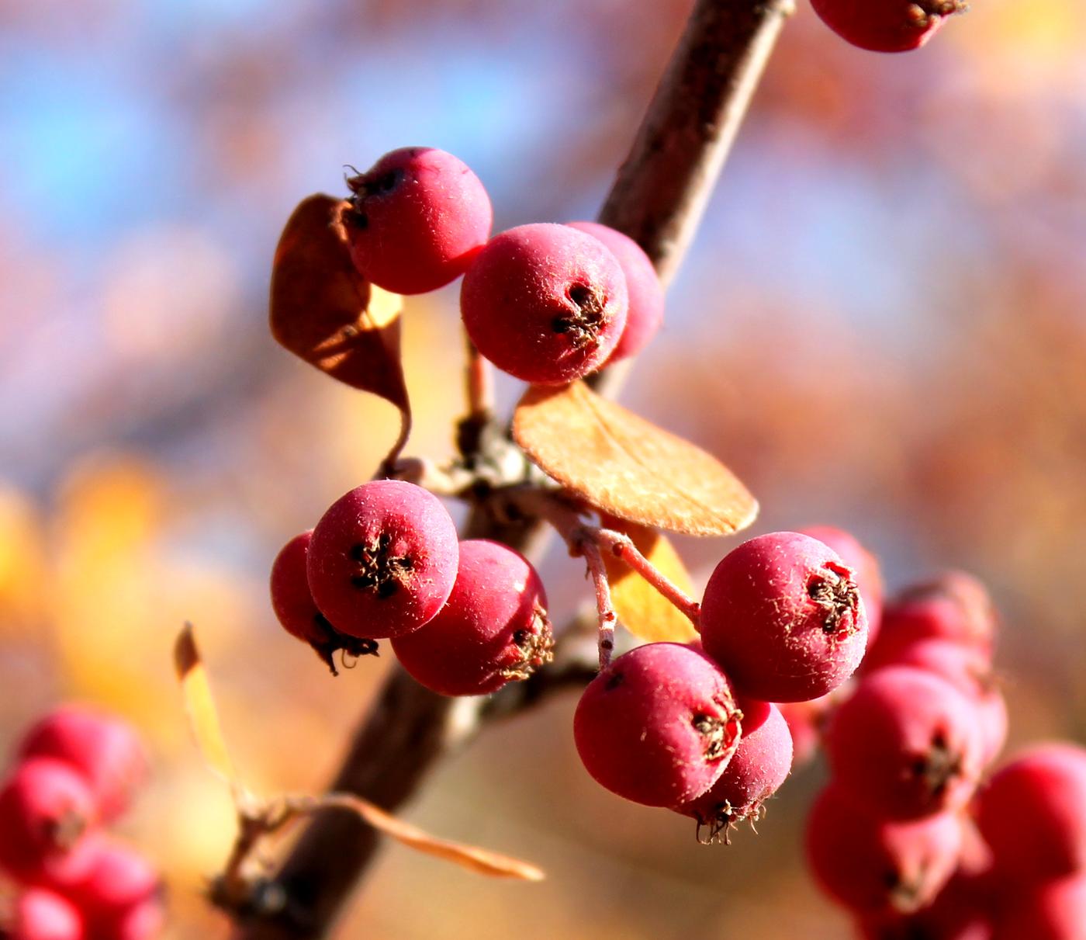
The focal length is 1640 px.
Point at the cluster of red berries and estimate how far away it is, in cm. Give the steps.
Pixel: (506, 273)
Edges: (347, 184), (648, 340)
Apparent size = sqrt((648 - 347)^2 + (340 - 184)^2) = 339 px
Actual size: about 2.1 cm
Distance = focal length * actual size / apparent size = 1640 * 2.1 / 339 = 10.2 cm
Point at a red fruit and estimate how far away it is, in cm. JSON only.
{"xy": [545, 303], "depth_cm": 9.6}
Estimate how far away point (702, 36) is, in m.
0.115
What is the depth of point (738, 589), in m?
0.090
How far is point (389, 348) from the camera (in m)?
0.110
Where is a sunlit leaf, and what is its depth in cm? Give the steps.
Pixel: (630, 464)
Edges: (517, 407), (749, 523)
Apparent size = sqrt((749 - 517)^2 + (523 - 407)^2) = 259 px
Actual size: about 1.6 cm
Distance = focal length * actual size / apparent size = 1640 * 1.6 / 259 = 10.1 cm
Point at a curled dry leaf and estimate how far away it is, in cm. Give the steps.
Pixel: (336, 309)
Edges: (290, 217), (403, 443)
Apparent size = sqrt((403 - 290)^2 + (443 - 217)^2) = 253 px
Actual size: about 1.7 cm
Distance = focal length * actual size / apparent size = 1640 * 1.7 / 253 = 11.0 cm
